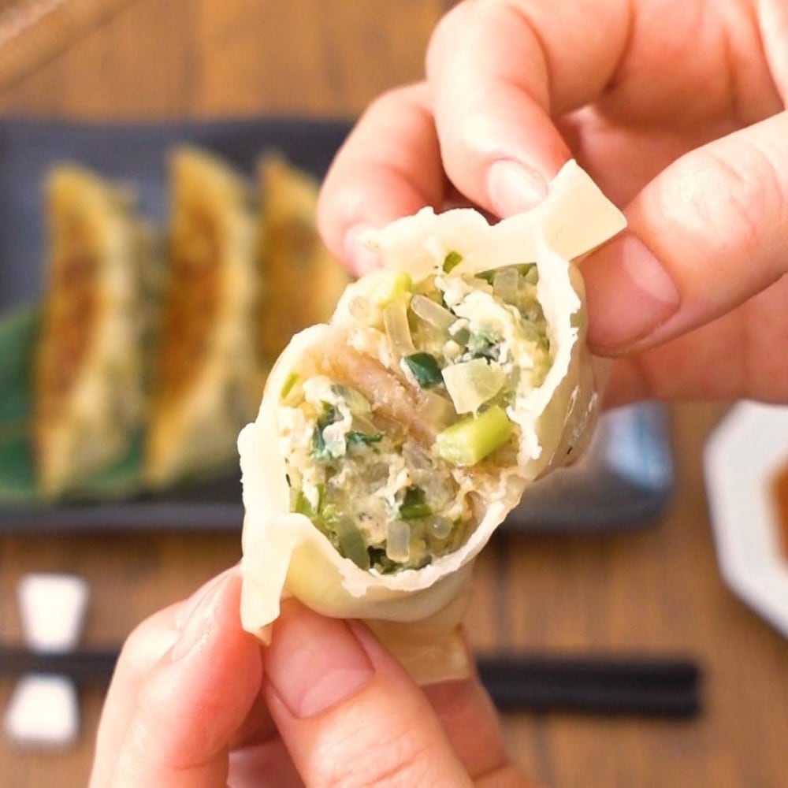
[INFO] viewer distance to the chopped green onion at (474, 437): 21.0 cm
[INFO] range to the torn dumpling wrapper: 21.8 cm
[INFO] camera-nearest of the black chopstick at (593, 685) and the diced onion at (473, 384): The diced onion
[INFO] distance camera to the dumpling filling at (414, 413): 21.7 cm
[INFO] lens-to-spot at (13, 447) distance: 40.3 cm
